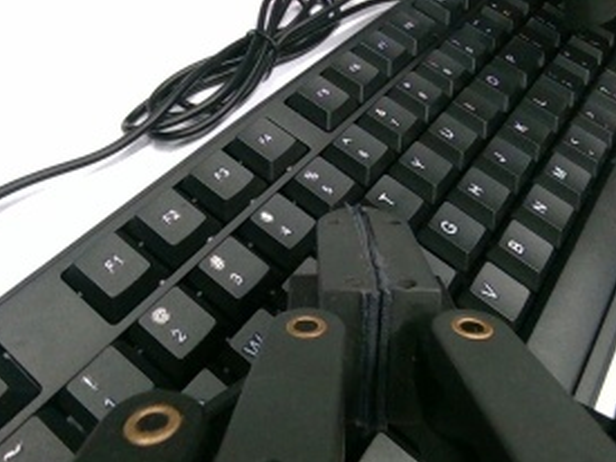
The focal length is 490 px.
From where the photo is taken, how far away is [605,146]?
171 millimetres

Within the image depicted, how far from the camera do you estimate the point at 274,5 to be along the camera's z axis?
0.201 metres

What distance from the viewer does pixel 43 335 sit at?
0.110 m

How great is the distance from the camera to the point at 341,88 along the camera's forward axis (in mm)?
170

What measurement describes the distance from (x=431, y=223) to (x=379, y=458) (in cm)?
6.5

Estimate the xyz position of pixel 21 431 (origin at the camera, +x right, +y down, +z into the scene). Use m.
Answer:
(-0.057, 0.040, 0.097)

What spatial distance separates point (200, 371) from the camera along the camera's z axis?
0.109m

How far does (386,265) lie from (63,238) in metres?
0.107

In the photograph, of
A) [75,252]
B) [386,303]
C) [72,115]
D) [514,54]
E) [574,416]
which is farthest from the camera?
[514,54]

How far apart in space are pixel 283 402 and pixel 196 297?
0.071 meters

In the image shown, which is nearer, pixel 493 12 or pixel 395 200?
pixel 395 200

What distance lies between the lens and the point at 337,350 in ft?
0.201

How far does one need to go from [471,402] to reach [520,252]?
0.096m

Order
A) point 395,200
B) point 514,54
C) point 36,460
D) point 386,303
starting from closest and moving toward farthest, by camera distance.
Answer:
point 386,303
point 36,460
point 395,200
point 514,54

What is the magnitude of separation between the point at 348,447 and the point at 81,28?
0.611ft

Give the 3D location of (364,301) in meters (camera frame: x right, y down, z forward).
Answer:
(0.008, 0.010, 0.072)

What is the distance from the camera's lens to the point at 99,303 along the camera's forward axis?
0.116 m

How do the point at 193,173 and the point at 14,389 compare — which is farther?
the point at 193,173

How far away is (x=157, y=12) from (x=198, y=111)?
75 mm

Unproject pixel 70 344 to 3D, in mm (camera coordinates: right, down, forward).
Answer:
(-53, 25, 110)

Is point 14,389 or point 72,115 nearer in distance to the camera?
point 14,389

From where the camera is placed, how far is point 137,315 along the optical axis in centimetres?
11.5

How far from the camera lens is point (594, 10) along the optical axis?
0.141 meters
